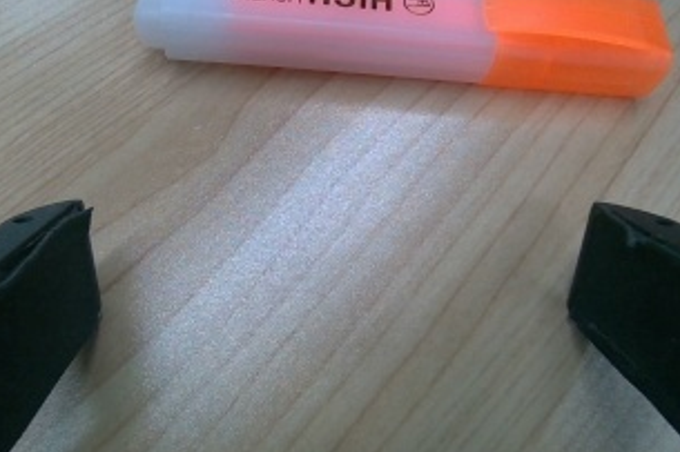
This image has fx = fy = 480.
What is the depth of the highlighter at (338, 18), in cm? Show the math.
Real span ≈ 11.8 cm
Edge pixels: (137, 1), (670, 47)
Span in pixels = sqrt((670 - 137)^2 + (47 - 1)^2) = 535 px
Distance from the camera = focal length * real span / span in pixels = 480 * 11.8 / 535 = 10.6 cm
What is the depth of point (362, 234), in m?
0.100
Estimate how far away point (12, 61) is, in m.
0.117
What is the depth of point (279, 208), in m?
0.102
